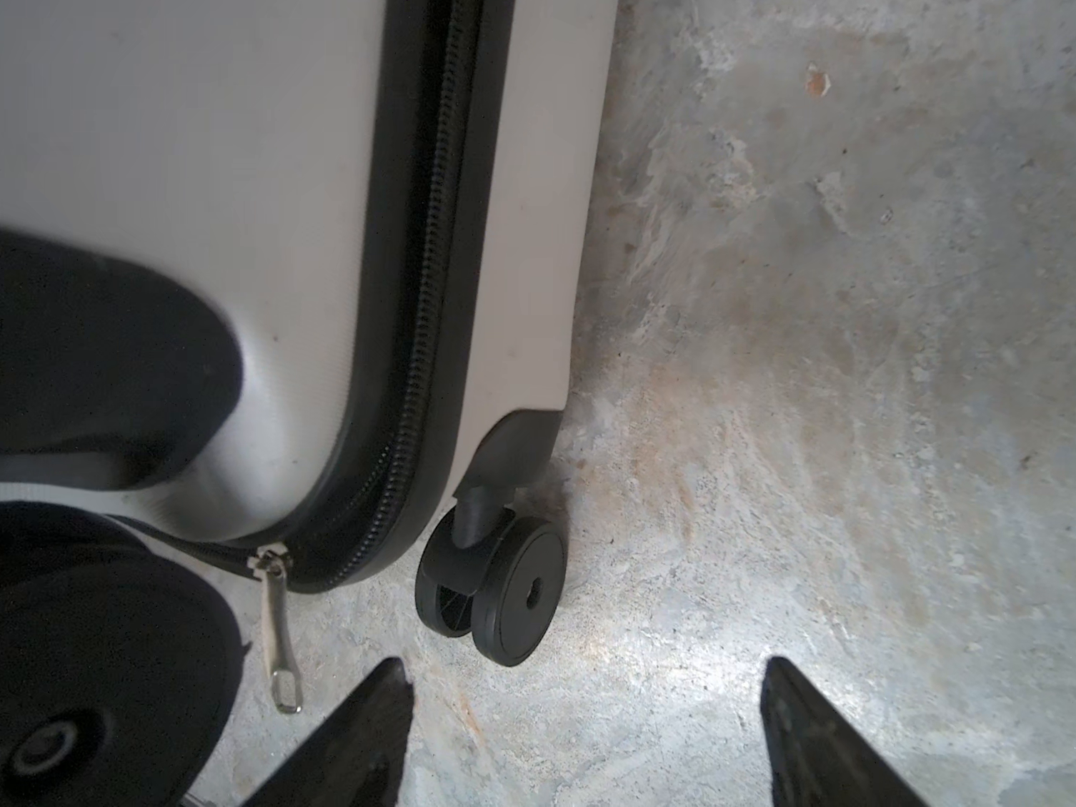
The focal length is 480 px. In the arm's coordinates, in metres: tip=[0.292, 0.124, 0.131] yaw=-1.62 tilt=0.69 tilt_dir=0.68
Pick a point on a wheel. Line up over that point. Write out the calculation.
Wheel: at (500, 587)
Going straight down, the gripper lands at: (707, 549)
Offset right in the picture ≈ -0.066 m
Offset up in the picture ≈ -0.008 m
Picture right, in the arm's axes = (cos(yaw), sin(yaw)) = (cos(-1.62), sin(-1.62)) = (-0.049, -0.999)
Picture up, in the arm's axes = (-sin(yaw), cos(yaw)) = (0.999, -0.049)
Move = offset right × picture right + offset up × picture up = -0.066 × (-0.049, -0.999) + (-0.008) × (0.999, -0.049) = (-0.005, 0.066) m
New position = tip + move = (0.292, 0.124) + (-0.005, 0.066) = (0.287, 0.190) m
Distance to move = √((-0.005)² + 0.066²) = 0.066 m
Lined up before moving (within 0.02 m)? 0.066 ≥ 0.02, so no
